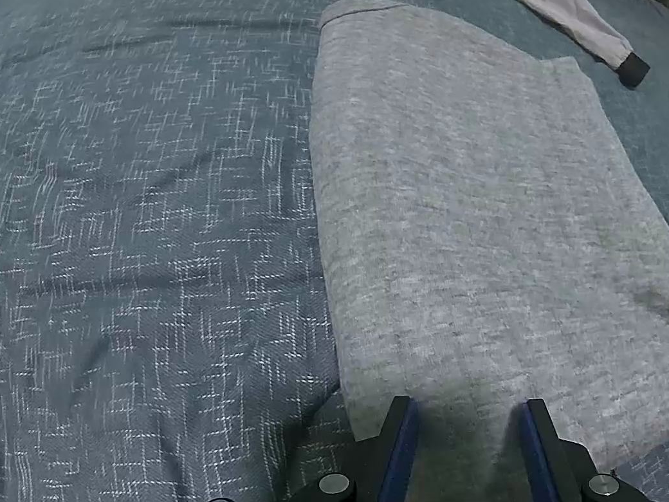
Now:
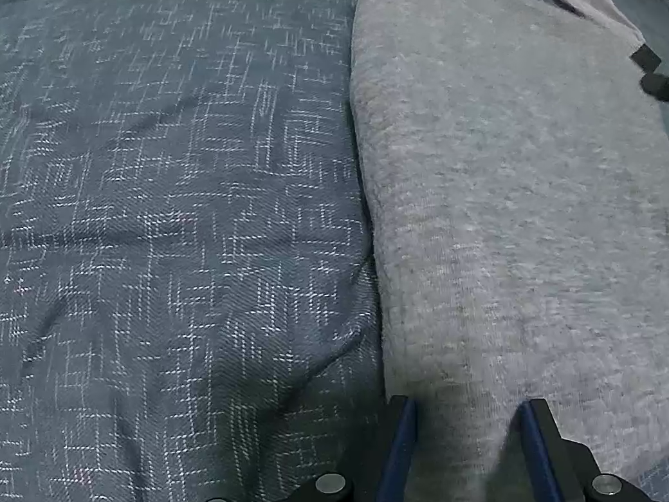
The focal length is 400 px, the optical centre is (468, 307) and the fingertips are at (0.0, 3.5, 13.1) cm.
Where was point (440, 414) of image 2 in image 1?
[439, 416]
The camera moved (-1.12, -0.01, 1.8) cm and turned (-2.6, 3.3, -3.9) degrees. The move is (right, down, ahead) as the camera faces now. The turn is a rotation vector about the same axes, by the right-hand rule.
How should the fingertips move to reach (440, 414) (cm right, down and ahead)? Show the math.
In image 1: (439, 416)
Lens distortion: small
Without the rotation = (439, 416) rotated by (2.6, -3.3, 3.9) degrees = (409, 394)
Shift in x = 409 - 440 = -31 px
Pixels from centre = 409 - 468 = -59 px
Depth = (focal length * move right - pixels from centre * move ahead) / shift = (400 * (-1.12) - (-59) * 1.8) / (-31) = (-448 - (-106.2)) / (-31) = -341.8 / (-31) = 11.0 cm
Right of the camera = (x - centre x) * depth / focal length = (440 - 468) * 11.0 / 400 = -0.8 cm
Down from the camera = (y - centre y) * depth / focal length = (414 - 307) * 11.0 / 400 = 2.9 cm
From the fingertips = (right, down, depth) - fingertips = (-0.8, 2.9, 11.0) - (0.0, 3.5, 13.1) = (-0.8, -0.6, -2.1) cm
If I closed now, would that point be between the fingertips? yes
